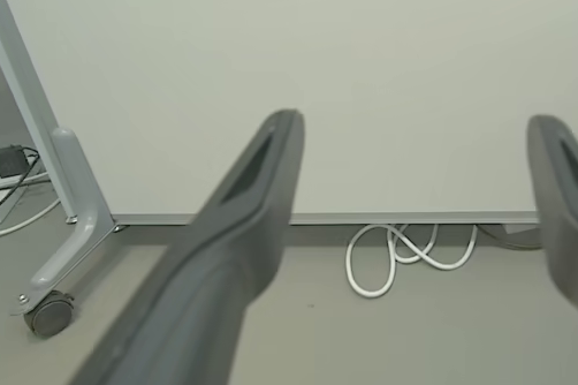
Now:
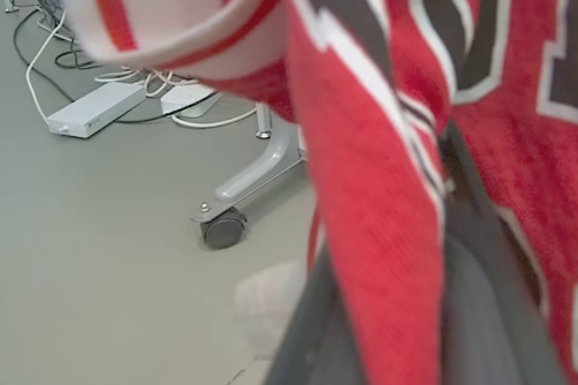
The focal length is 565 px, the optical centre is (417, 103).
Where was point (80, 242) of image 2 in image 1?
out of view
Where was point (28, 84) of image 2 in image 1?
out of view
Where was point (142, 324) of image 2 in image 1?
out of view
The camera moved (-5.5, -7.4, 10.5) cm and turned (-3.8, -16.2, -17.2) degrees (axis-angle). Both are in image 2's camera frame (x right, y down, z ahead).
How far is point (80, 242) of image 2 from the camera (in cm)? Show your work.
Same point in image 1: out of view, so can't triangulate
Depth by eye ≈ 87.0 cm
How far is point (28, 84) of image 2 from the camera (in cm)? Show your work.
Same point in image 1: out of view, so can't triangulate
Depth by eye ≈ 133.7 cm
